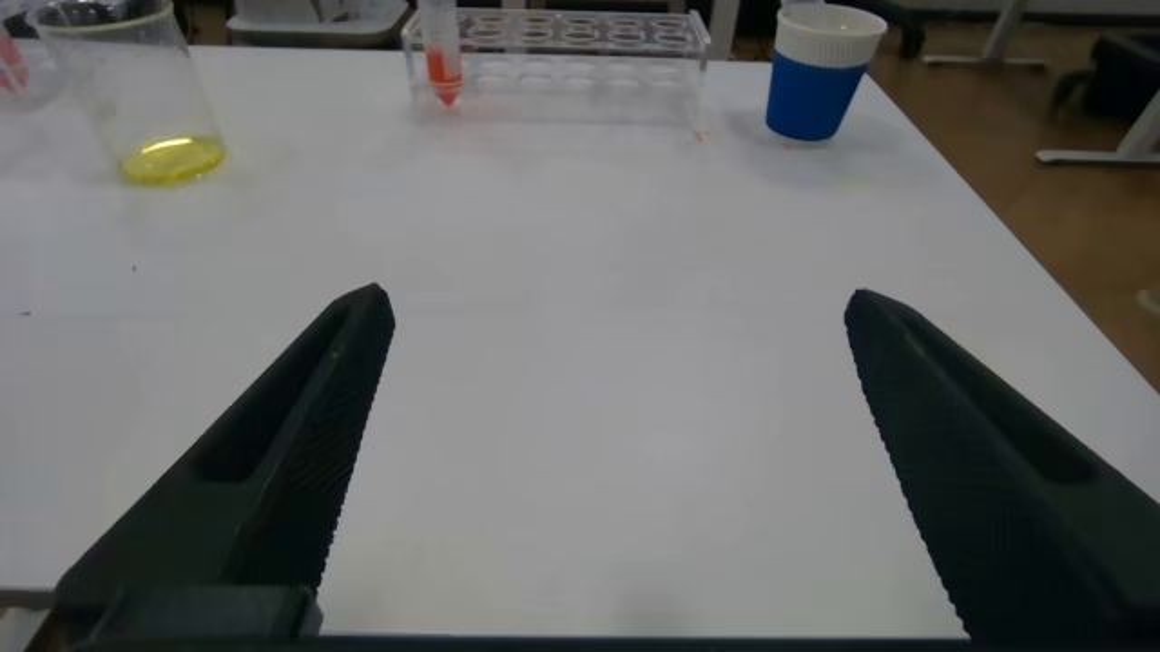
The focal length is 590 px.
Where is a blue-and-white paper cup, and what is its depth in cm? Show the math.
Location: (836, 44)
Opposite edges: (773, 67), (860, 78)
Size in pixels = √((860 - 773)² + (78 - 67)²) = 88 px
True size ≈ 6.4 cm
Distance from the camera = focal length · true size / size in pixels = 590 · 6.4 / 88 = 42.9 cm
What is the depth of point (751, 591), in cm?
22.6
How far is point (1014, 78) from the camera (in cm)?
255.8
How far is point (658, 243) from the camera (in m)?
0.385
